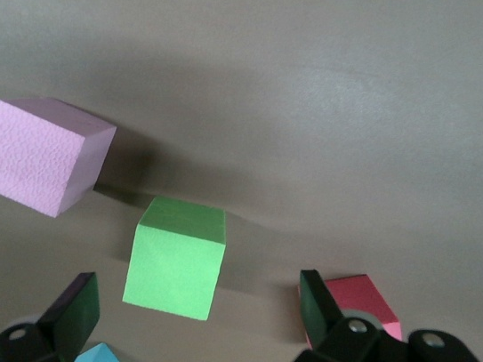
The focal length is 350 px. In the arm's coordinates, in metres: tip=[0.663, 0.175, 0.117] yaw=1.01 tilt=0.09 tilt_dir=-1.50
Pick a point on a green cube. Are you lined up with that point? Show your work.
Green cube: pixel (175, 257)
Going straight down, the gripper lands at: (219, 197)
Error right in the picture ≈ -0.026 m
Error up in the picture ≈ -0.023 m
Picture right, in the arm's axes = (cos(yaw), sin(yaw)) = (cos(1.01), sin(1.01)) = (0.532, 0.847)
Picture up, in the arm's axes = (-sin(yaw), cos(yaw)) = (-0.847, 0.532)
Move = error right × picture right + error up × picture up = -0.026 × (0.532, 0.847) + (-0.023) × (-0.847, 0.532) = (0.006, -0.034) m
Goal = tip + move = (0.663, 0.175) + (0.006, -0.034) = (0.669, 0.141) m
Length of the move = √(0.006² + (-0.034)²) = 0.035 m
Lined up (within 0.02 m)? 0.035 ≥ 0.02, so no
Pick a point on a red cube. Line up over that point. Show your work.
Red cube: pixel (363, 302)
Going straight down, the gripper lands at: (219, 197)
Error right in the picture ≈ 0.109 m
Error up in the picture ≈ -0.071 m
Picture right, in the arm's axes = (cos(yaw), sin(yaw)) = (cos(1.01), sin(1.01)) = (0.532, 0.847)
Picture up, in the arm's axes = (-sin(yaw), cos(yaw)) = (-0.847, 0.532)
Move = error right × picture right + error up × picture up = 0.109 × (0.532, 0.847) + (-0.071) × (-0.847, 0.532) = (0.118, 0.055) m
Goal = tip + move = (0.663, 0.175) + (0.118, 0.055) = (0.781, 0.230) m
Length of the move = √(0.118² + 0.055²) = 0.130 m
Lined up before moving (within 0.02 m)? 0.130 ≥ 0.02, so no
